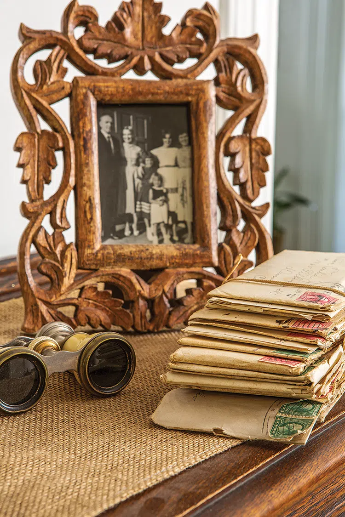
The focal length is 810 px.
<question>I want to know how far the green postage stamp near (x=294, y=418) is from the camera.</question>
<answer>I'd estimate 0.450 m.</answer>
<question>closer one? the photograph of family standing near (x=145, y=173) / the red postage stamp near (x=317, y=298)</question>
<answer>The red postage stamp, I think.</answer>
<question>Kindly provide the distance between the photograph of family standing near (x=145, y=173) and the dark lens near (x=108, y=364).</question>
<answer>About 0.199 m.</answer>
